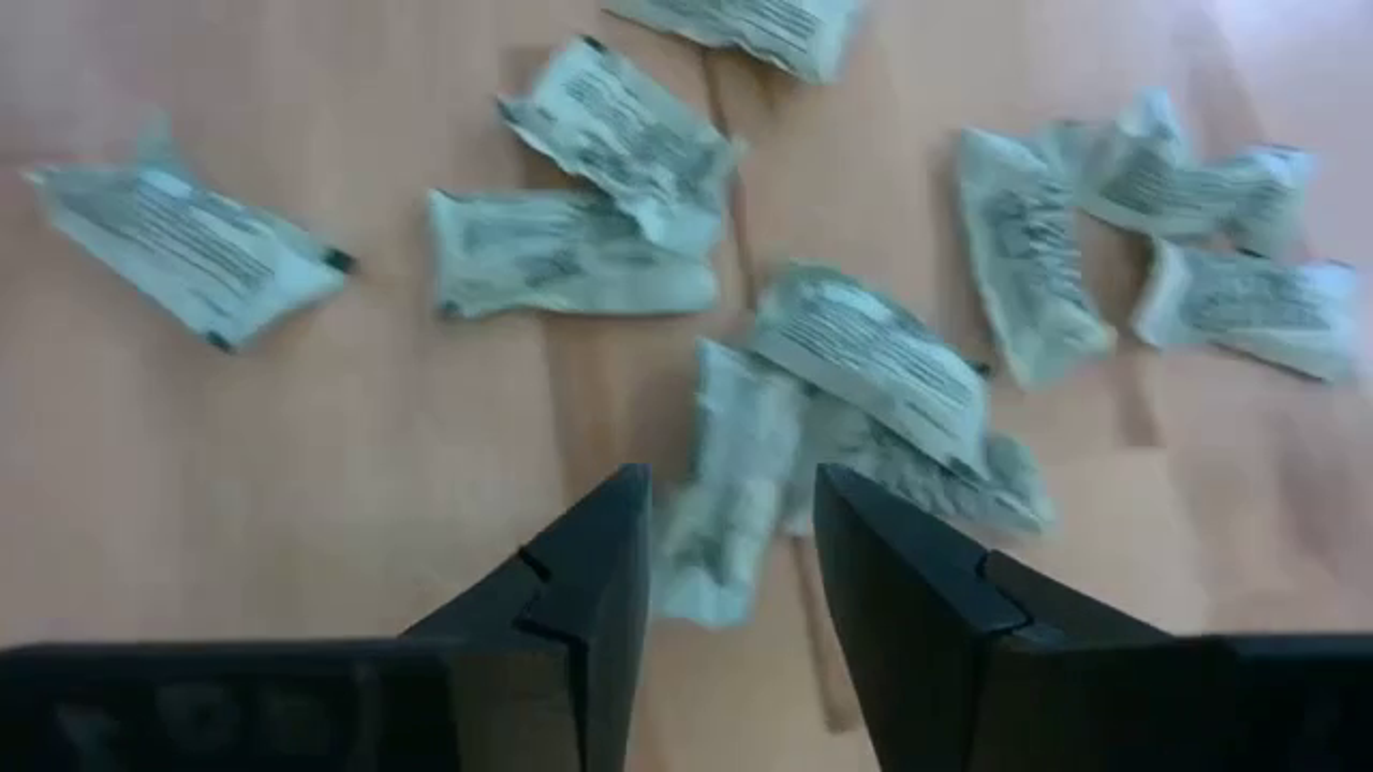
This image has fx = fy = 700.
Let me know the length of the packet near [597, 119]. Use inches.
1.9 in
